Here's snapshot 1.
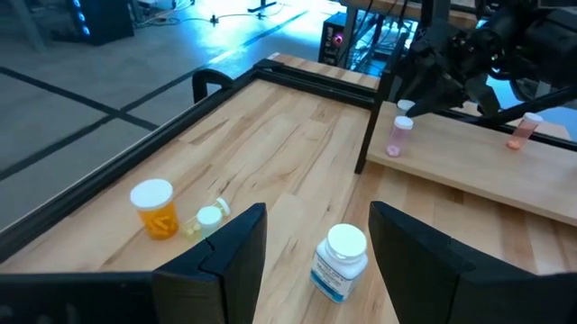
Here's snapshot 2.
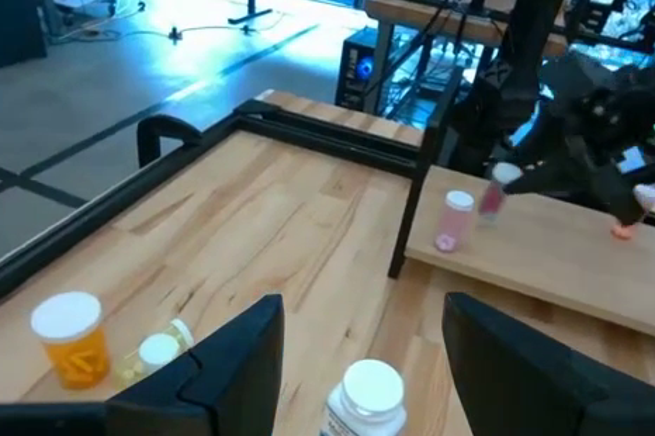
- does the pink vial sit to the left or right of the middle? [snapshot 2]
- Right.
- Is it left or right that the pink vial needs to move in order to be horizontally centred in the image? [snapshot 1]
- Left.
